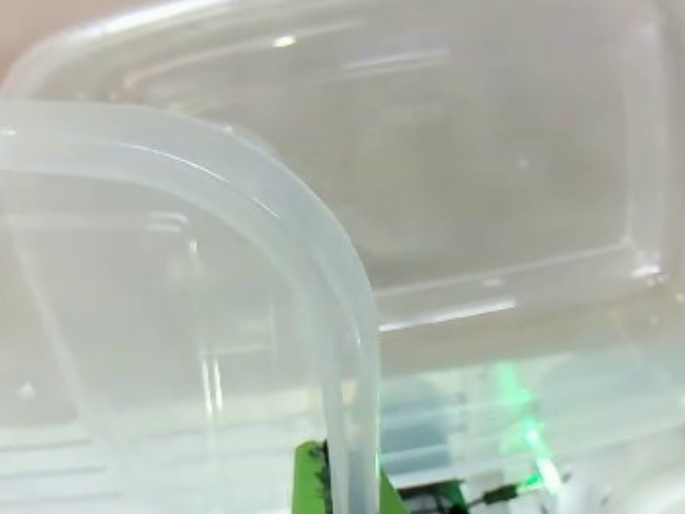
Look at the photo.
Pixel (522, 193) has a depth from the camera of 35.8 centimetres.
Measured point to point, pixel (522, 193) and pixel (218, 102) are 15.9 centimetres apart.
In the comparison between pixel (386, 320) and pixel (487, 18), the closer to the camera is pixel (487, 18).
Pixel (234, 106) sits 33.0 centimetres from the camera.
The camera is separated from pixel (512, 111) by 34.2 centimetres.
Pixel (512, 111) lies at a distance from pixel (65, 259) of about 23.2 centimetres.
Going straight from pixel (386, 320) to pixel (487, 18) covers 16.5 centimetres.
